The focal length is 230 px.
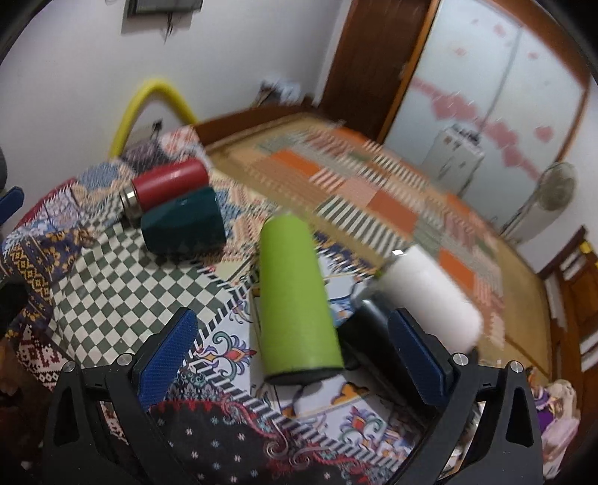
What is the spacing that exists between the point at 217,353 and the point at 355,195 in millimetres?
688

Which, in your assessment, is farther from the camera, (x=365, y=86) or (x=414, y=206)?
(x=365, y=86)

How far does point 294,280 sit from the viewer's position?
193mm

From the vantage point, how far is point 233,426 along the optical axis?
148 mm

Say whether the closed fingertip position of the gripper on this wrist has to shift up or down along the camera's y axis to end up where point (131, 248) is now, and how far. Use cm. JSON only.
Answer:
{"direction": "up", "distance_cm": 3.6}

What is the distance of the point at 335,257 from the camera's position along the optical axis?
1.002 ft

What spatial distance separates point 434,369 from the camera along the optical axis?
0.210 feet

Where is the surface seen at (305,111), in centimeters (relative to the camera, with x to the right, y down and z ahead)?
(8.0, -82.6, 122.5)

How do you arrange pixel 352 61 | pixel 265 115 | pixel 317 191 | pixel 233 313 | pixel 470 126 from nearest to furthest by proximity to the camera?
pixel 233 313, pixel 317 191, pixel 265 115, pixel 470 126, pixel 352 61

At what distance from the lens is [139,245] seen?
245 millimetres

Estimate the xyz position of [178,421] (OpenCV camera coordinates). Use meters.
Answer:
(-0.097, 0.148, 0.137)

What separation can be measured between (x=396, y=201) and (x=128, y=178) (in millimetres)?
865

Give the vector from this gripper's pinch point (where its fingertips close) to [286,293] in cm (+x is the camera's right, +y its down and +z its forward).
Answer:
(-0.6, 0.1, 5.6)

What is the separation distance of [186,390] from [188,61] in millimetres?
1488

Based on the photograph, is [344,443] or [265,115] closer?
[344,443]

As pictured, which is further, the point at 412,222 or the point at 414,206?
the point at 414,206

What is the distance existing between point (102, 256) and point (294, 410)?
0.277 m

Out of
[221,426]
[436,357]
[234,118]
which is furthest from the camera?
[234,118]

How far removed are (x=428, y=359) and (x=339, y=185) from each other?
754 millimetres

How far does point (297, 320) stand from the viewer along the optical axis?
0.167 metres

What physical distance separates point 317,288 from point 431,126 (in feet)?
6.595

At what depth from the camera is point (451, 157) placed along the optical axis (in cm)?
123.1

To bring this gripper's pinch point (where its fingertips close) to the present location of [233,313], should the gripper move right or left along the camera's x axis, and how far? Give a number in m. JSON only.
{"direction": "left", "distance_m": 0.061}

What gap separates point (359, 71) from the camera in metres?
1.935

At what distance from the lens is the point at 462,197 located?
1.613m

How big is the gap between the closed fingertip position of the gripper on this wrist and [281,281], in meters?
0.066

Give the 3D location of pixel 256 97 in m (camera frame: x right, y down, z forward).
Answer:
(-0.298, -1.250, 1.622)
